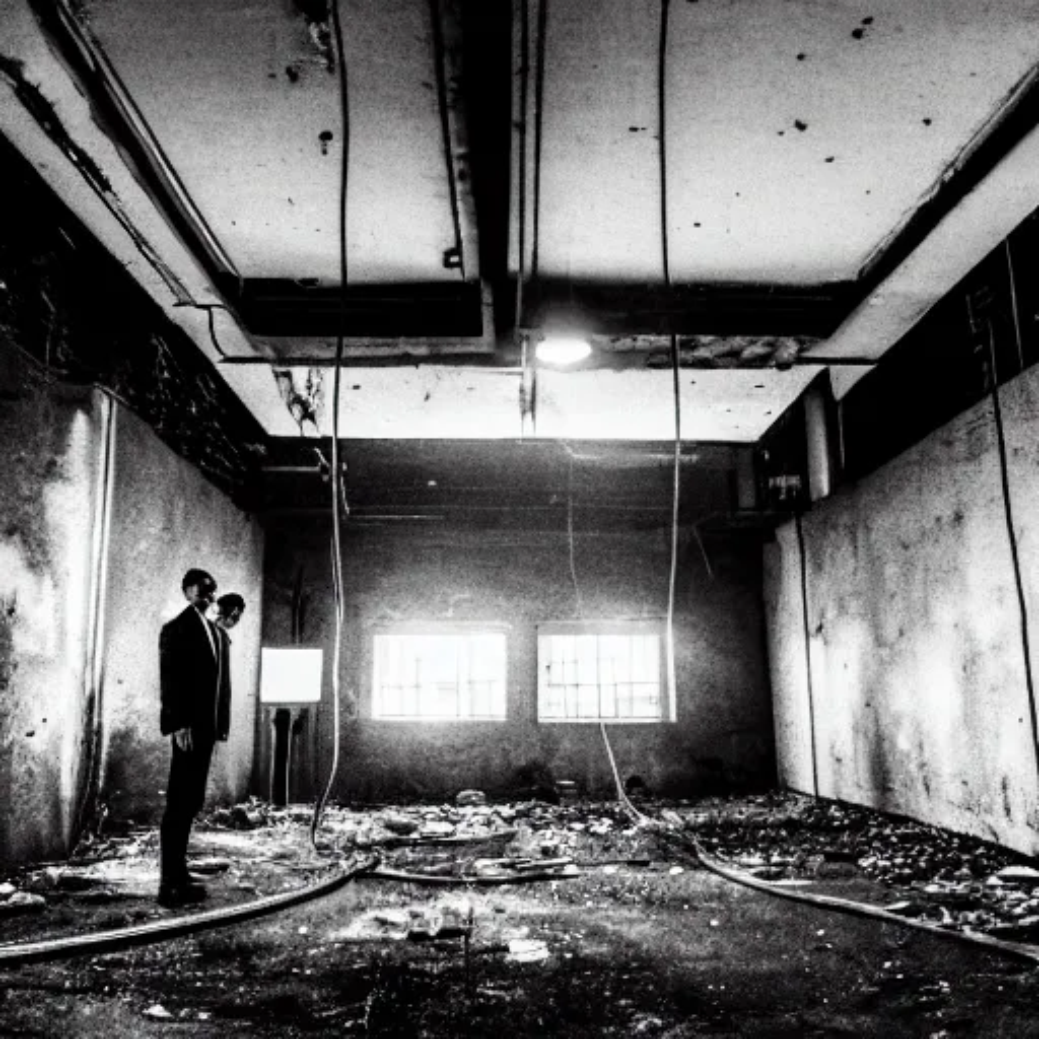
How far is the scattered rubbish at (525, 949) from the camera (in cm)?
290.4
